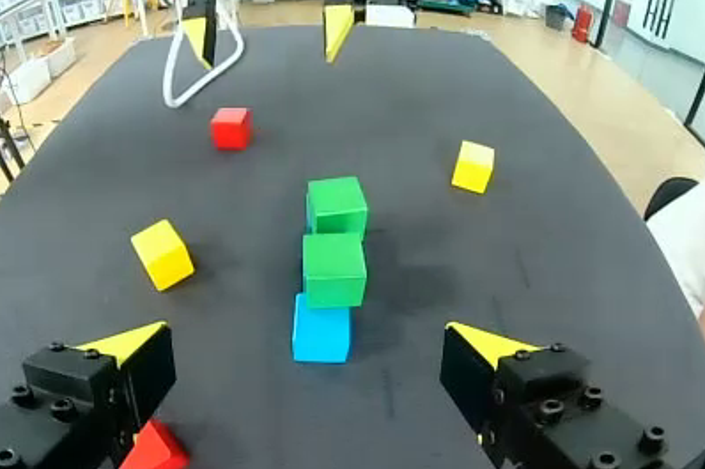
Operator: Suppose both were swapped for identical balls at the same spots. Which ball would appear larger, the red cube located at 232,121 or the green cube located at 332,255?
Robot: the green cube
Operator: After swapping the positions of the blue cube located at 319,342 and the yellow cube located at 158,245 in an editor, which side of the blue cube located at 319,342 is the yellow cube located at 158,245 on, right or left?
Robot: right
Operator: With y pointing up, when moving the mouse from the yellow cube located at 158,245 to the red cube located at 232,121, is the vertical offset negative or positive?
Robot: positive
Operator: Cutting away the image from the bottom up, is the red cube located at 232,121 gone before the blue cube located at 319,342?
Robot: no
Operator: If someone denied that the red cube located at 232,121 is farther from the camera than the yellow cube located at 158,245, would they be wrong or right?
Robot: wrong
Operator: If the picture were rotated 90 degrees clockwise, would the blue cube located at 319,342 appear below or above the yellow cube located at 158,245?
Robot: below
